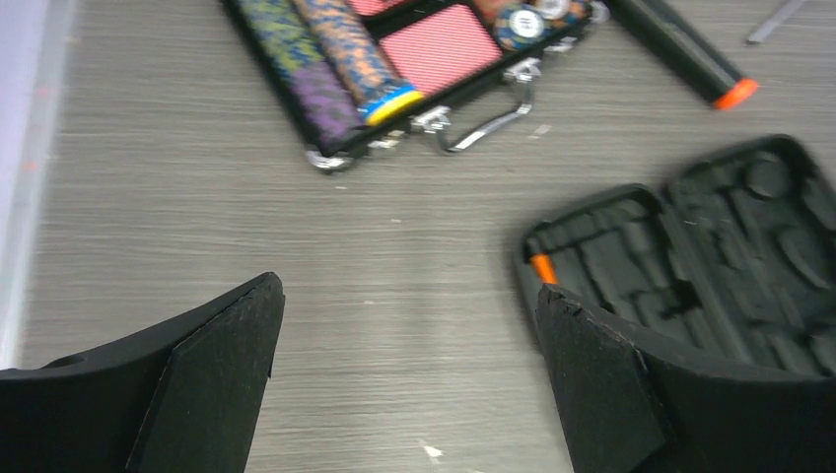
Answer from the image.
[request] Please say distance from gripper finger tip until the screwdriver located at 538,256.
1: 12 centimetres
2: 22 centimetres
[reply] 2
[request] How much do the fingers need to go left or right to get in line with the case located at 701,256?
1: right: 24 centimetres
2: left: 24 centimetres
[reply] 1
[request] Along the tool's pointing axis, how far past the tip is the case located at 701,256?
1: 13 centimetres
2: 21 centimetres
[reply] 1
